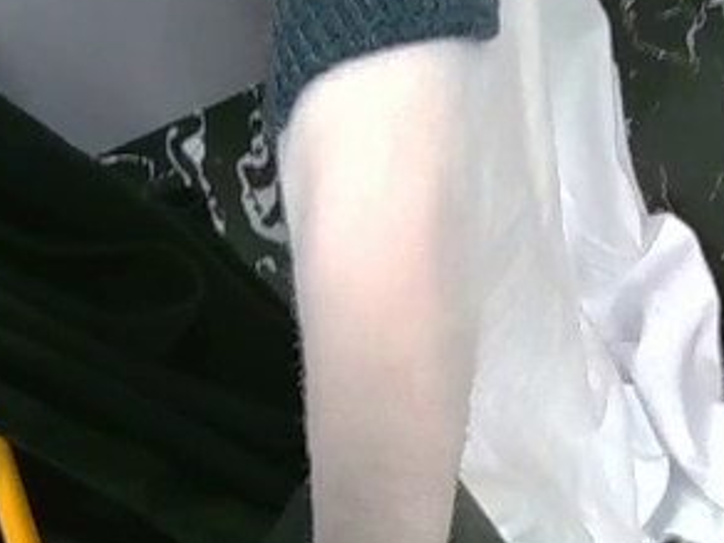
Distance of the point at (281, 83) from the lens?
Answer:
9.0 cm
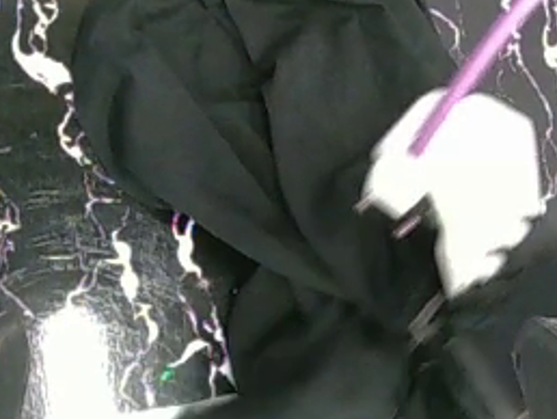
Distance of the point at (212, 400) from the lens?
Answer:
42.8 cm
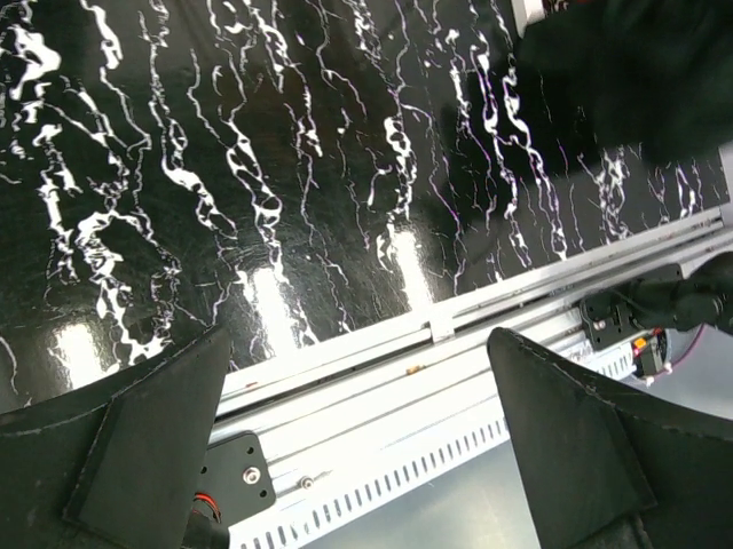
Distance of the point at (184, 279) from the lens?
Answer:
38.1 cm
